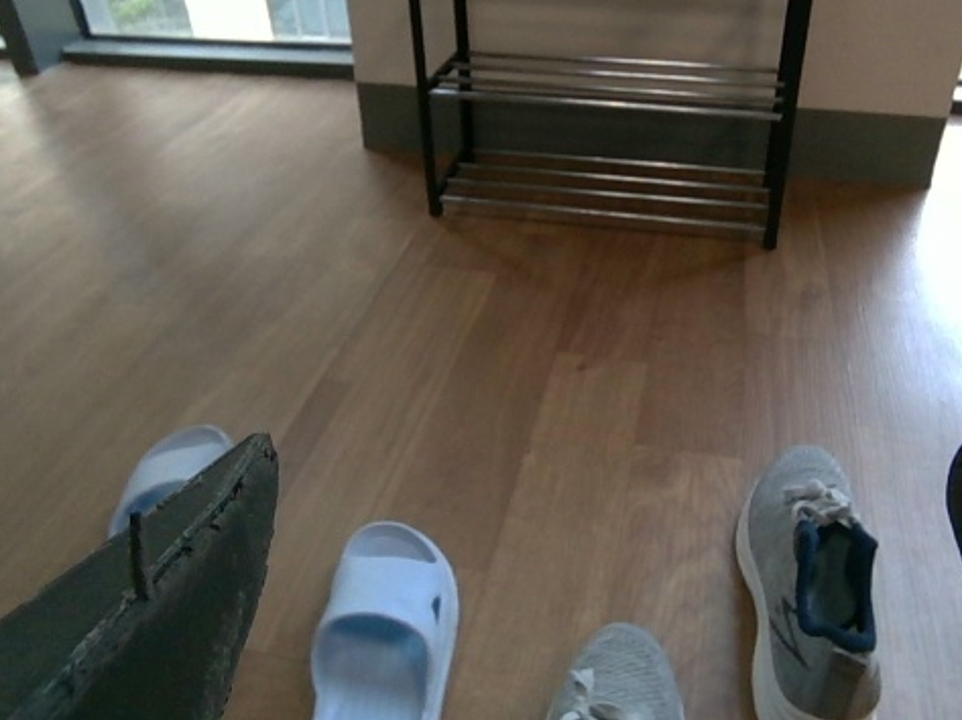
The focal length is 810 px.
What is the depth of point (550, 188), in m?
1.25
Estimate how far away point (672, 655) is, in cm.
62.3
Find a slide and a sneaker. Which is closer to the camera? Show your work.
Slide: at (381, 639), depth: about 58.0 cm
Sneaker: at (812, 617), depth: about 52.1 cm
Depths: 52.1 < 58.0
Closer: sneaker
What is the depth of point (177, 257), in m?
1.11
